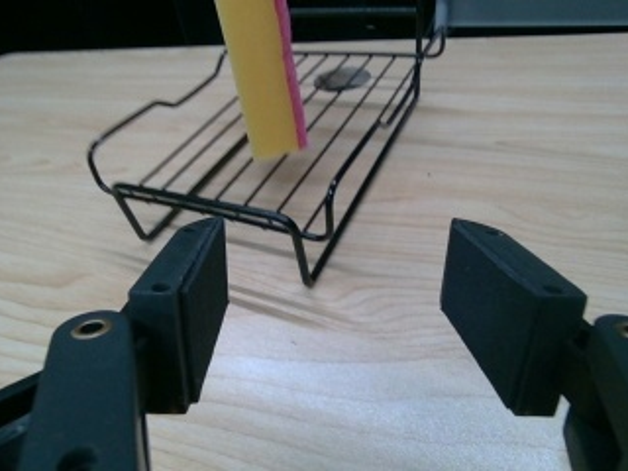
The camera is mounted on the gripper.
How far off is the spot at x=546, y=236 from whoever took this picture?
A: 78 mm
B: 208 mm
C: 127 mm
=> B: 208 mm
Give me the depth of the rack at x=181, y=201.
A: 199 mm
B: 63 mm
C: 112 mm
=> A: 199 mm
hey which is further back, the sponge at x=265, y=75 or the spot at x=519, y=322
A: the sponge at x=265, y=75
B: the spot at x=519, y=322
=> A: the sponge at x=265, y=75
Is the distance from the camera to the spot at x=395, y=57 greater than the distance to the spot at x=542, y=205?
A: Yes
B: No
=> A: Yes
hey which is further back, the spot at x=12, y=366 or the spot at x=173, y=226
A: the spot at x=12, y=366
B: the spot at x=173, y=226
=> B: the spot at x=173, y=226
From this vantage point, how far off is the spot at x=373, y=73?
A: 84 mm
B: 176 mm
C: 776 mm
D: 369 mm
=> D: 369 mm
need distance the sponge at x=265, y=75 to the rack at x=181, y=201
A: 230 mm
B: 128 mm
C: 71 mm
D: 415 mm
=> C: 71 mm
